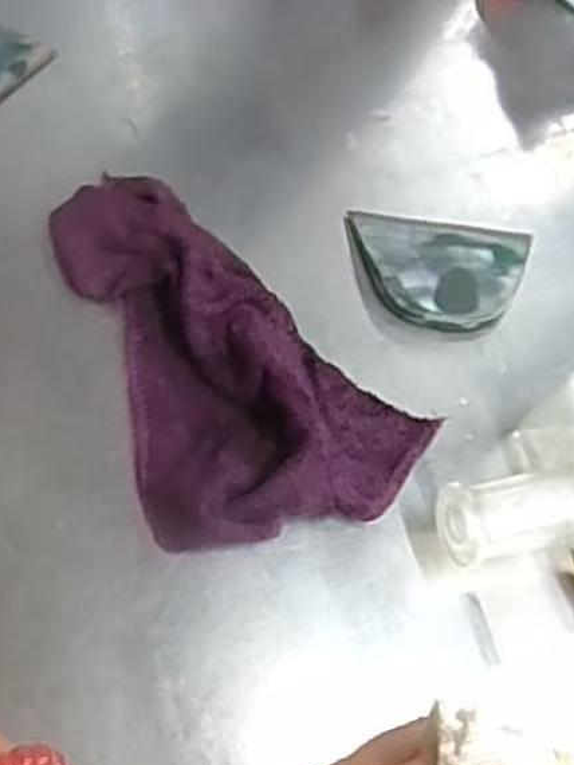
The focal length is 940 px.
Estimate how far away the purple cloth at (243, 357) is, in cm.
38.7
